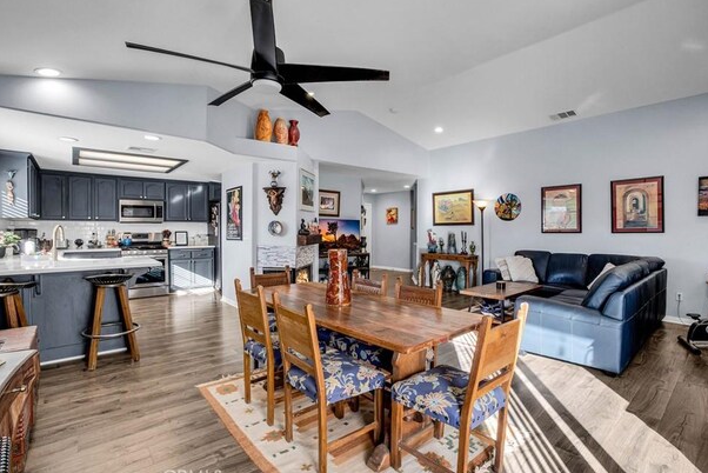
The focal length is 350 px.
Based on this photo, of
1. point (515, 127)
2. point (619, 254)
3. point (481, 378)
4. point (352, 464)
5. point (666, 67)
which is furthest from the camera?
point (515, 127)

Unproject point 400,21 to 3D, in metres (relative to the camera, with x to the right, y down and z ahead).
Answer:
(0.41, -1.90, 3.12)

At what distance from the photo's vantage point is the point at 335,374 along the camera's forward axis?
1.88m

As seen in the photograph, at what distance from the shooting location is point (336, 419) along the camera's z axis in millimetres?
2368

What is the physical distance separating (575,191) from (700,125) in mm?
1600

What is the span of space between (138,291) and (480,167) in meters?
6.67

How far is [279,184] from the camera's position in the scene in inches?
204

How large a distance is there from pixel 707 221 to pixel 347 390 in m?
5.37

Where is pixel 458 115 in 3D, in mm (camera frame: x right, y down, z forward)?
(1753, -2032, 5927)

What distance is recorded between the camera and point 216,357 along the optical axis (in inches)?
137

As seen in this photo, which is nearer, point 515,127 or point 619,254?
point 619,254

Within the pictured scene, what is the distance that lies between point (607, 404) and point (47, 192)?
25.8 ft

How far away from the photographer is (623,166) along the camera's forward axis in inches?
203

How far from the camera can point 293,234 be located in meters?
5.13

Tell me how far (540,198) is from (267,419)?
5.62 metres

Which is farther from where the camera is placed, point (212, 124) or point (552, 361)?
point (212, 124)

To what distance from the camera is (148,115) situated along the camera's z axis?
3674 millimetres

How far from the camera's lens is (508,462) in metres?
1.93

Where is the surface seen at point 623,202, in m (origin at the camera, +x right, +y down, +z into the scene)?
(3.96, -0.49, 5.15)

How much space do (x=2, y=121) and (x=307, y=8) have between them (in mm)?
3137

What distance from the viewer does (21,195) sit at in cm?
464

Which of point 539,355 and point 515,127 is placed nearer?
point 539,355

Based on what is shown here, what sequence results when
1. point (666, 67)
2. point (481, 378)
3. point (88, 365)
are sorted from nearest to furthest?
point (481, 378) → point (88, 365) → point (666, 67)
